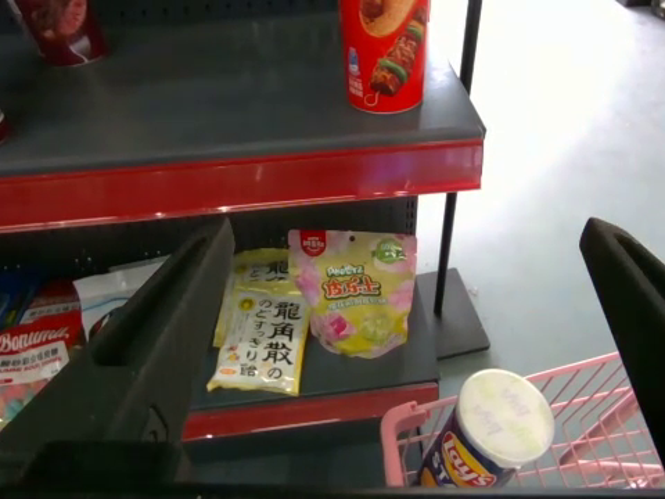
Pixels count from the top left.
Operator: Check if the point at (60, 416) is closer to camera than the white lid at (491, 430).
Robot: yes
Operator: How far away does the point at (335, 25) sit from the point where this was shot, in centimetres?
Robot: 53.1
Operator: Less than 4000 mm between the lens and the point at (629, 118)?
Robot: yes
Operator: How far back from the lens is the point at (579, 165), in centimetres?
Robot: 186.4
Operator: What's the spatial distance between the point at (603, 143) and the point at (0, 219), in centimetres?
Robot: 220.6
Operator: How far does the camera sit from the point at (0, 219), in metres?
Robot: 0.357
